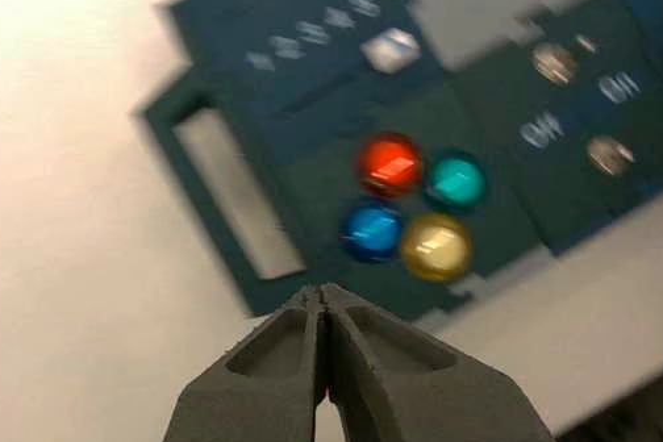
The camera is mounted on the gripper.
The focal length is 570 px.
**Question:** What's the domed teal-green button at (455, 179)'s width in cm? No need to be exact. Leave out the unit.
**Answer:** 3

